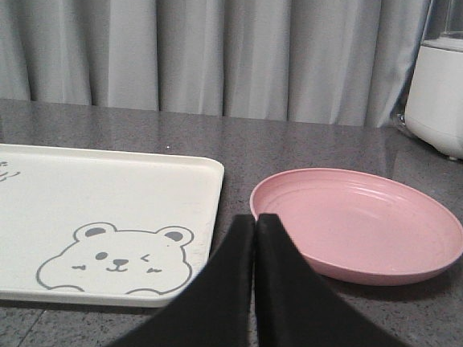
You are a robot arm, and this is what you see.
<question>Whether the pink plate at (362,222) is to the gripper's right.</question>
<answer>Yes.</answer>
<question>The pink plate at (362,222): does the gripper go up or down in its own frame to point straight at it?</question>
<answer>Down.</answer>
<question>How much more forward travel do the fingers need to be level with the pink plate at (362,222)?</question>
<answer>24.8 centimeters.</answer>
